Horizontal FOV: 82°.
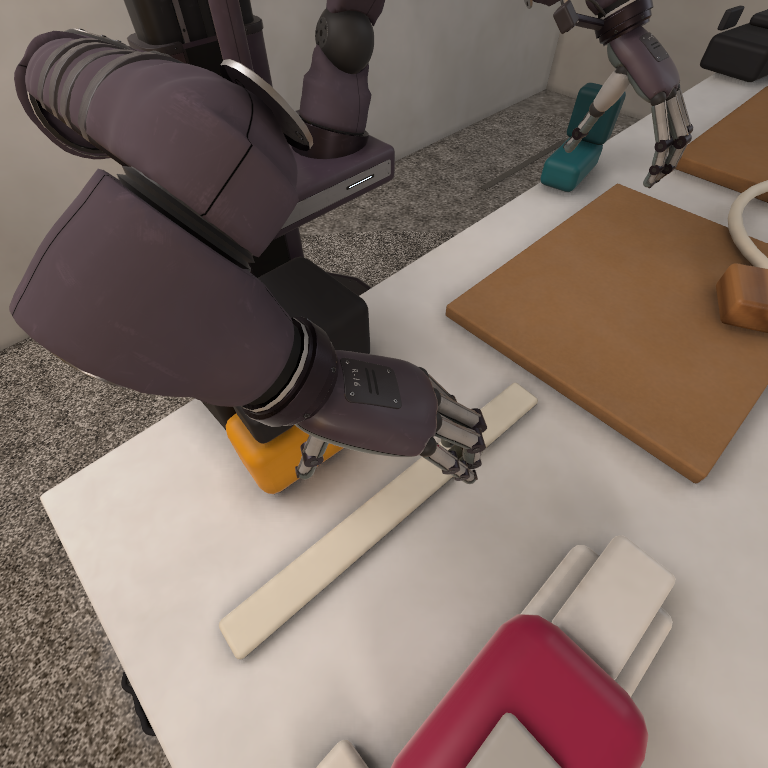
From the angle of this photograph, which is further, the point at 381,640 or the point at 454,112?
the point at 454,112

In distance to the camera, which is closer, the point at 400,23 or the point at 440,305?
the point at 440,305

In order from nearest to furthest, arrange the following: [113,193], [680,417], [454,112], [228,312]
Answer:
[113,193], [228,312], [680,417], [454,112]

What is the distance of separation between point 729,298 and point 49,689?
1615 mm

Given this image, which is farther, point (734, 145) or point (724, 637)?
point (734, 145)

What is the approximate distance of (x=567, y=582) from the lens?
453mm

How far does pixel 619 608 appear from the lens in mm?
418

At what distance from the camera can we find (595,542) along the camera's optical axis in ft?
1.67

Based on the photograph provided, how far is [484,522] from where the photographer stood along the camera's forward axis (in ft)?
1.72

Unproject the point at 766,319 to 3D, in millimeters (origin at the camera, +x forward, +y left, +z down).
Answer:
(650, -566, -95)

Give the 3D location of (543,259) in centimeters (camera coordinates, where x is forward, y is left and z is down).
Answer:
(78.5, -28.5, -22.2)

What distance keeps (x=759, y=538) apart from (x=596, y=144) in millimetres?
843

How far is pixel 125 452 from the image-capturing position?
1.923 ft

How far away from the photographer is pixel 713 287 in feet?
2.41

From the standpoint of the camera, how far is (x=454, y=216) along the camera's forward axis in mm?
2219

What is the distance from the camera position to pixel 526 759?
0.30 metres

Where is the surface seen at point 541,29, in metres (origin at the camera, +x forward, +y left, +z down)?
(2.786, -0.997, -2.245)

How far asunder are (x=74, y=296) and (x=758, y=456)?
0.74 m

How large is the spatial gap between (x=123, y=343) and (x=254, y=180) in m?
0.08

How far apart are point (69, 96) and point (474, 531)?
0.51 m

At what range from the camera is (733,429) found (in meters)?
0.57

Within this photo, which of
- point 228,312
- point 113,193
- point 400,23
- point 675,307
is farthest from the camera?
point 400,23

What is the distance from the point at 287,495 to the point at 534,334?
43.1 cm
